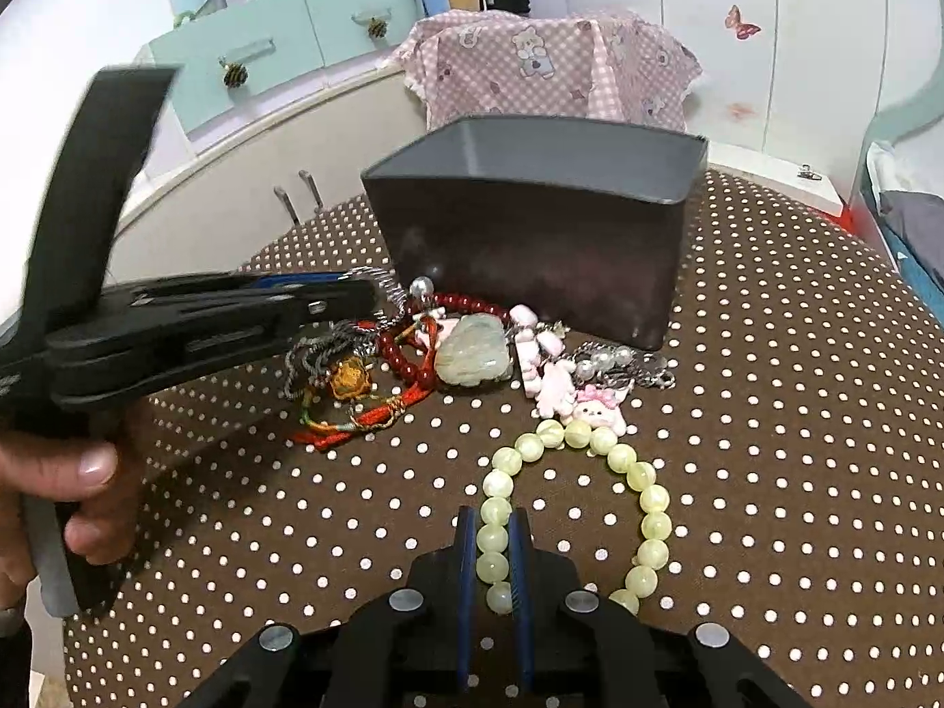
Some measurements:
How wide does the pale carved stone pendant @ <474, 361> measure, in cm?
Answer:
2.8 centimetres.
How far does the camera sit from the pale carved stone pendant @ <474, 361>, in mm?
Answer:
157 millimetres.
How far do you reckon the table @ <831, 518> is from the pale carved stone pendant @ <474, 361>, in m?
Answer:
0.146 metres.
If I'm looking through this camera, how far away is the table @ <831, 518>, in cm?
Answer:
10.9 centimetres.
